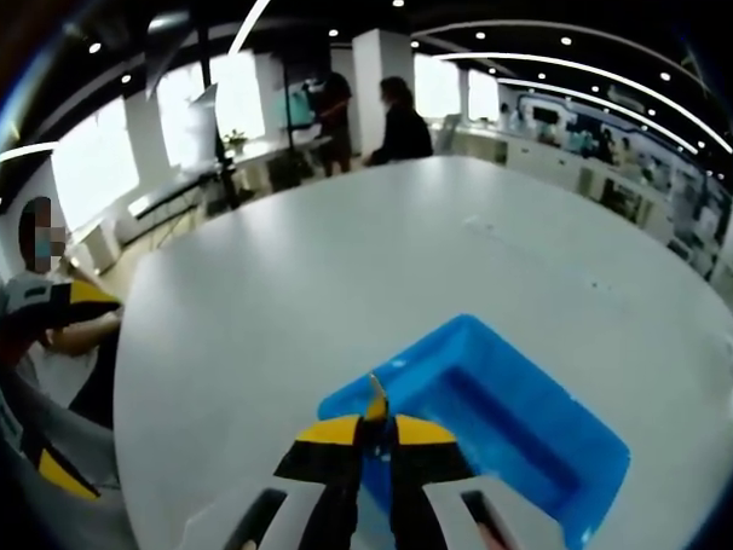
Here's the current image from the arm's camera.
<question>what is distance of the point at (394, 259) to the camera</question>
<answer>The depth is 34.5 cm.</answer>
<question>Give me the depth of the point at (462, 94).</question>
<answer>Depth: 353.7 cm.</answer>
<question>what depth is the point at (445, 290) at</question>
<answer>Around 28.6 cm.</answer>
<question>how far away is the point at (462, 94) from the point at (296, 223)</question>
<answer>About 476.2 cm apart.</answer>
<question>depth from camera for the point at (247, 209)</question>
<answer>Its depth is about 57.8 cm.</answer>
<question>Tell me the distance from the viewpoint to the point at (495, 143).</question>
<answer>About 240.6 cm from the camera.</answer>
